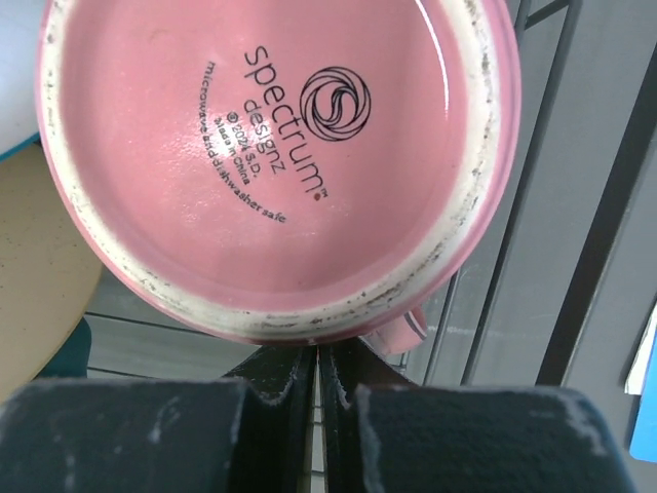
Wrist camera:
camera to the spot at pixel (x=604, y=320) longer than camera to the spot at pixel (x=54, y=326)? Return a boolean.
True
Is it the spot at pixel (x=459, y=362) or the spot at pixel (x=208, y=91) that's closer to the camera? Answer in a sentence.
Between the spot at pixel (x=208, y=91) and the spot at pixel (x=459, y=362), the nearer to the camera turns out to be the spot at pixel (x=208, y=91).
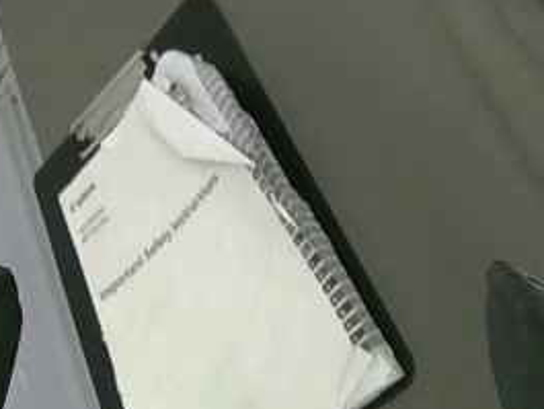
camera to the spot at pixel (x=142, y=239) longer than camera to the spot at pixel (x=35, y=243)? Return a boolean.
False
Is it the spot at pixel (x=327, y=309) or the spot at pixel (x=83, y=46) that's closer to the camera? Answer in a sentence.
Between the spot at pixel (x=83, y=46) and the spot at pixel (x=327, y=309), the nearer to the camera turns out to be the spot at pixel (x=327, y=309).
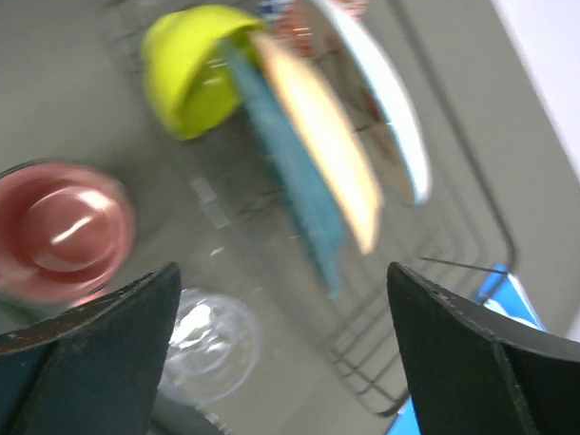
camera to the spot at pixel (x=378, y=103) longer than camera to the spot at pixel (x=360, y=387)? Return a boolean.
False
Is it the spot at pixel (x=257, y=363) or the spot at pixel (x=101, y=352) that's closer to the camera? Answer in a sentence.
Between the spot at pixel (x=101, y=352) and the spot at pixel (x=257, y=363), the nearer to the camera turns out to be the spot at pixel (x=101, y=352).
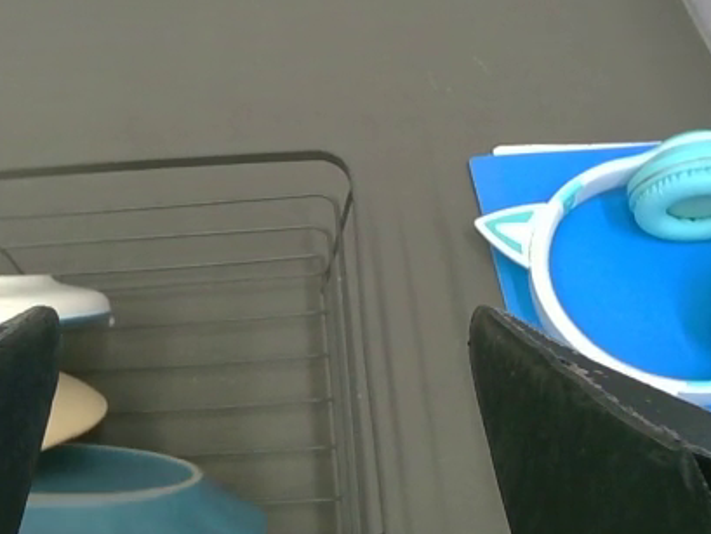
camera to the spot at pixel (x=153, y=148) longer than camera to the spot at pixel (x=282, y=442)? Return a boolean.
True
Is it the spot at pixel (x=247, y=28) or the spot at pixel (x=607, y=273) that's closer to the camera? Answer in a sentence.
Between the spot at pixel (x=607, y=273) and the spot at pixel (x=247, y=28), the nearer to the camera turns out to be the spot at pixel (x=607, y=273).
